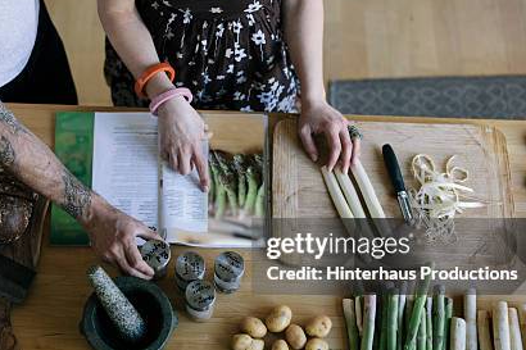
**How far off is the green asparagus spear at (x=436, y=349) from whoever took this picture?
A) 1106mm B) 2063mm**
B) 2063mm

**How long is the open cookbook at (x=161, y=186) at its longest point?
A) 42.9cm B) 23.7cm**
A) 42.9cm

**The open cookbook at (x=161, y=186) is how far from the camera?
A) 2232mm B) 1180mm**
A) 2232mm

